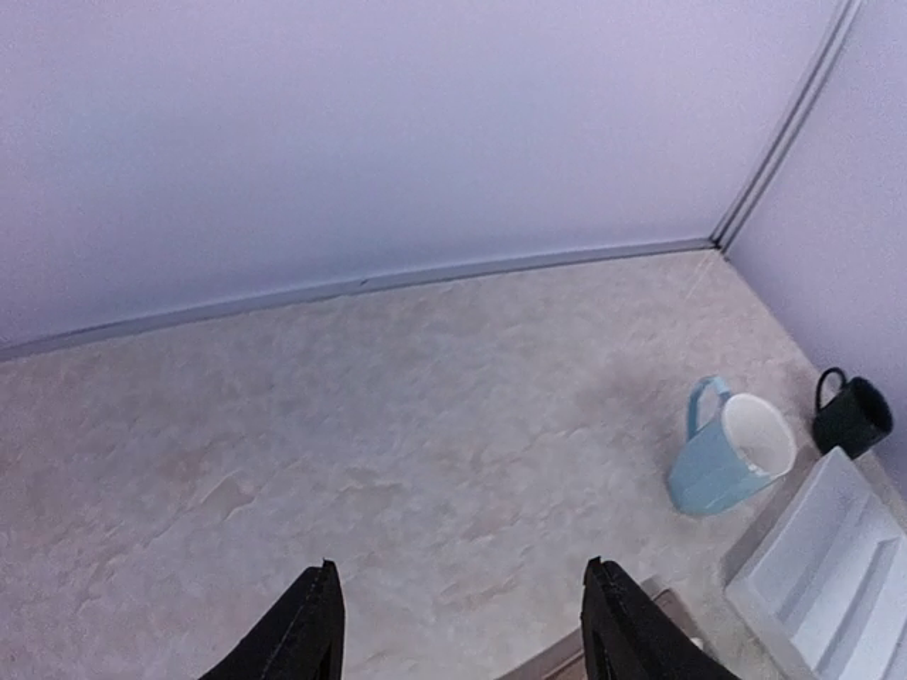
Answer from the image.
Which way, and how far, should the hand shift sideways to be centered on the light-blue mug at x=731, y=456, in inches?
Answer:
8.7 in to the right.
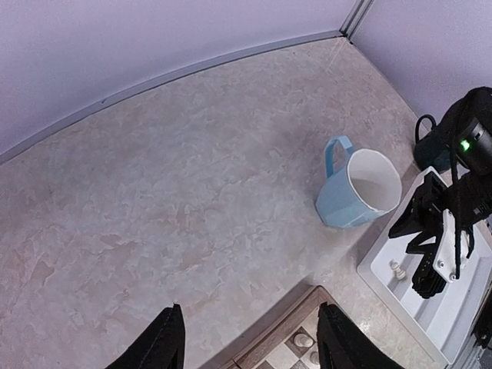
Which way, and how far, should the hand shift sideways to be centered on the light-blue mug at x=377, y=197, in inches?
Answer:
6.9 in to the right.
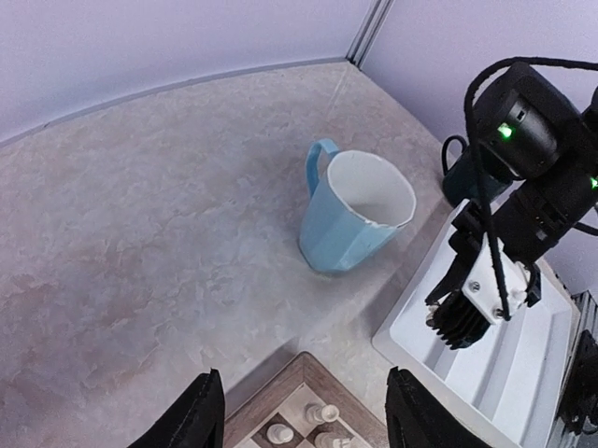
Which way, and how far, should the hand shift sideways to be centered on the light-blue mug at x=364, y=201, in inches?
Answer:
2.6 in to the right.
